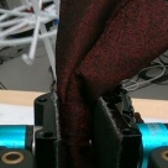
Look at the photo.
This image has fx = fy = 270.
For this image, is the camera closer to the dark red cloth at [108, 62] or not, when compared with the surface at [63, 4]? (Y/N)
Y
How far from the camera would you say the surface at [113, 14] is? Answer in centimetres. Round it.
Estimated at 10 centimetres.
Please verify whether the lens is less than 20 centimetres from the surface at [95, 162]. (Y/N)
Y
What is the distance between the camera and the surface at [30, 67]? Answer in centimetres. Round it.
Depth: 222 centimetres.
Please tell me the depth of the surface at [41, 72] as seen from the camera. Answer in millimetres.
Depth: 2086 millimetres.
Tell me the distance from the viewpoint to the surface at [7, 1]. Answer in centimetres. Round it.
Approximately 289 centimetres.
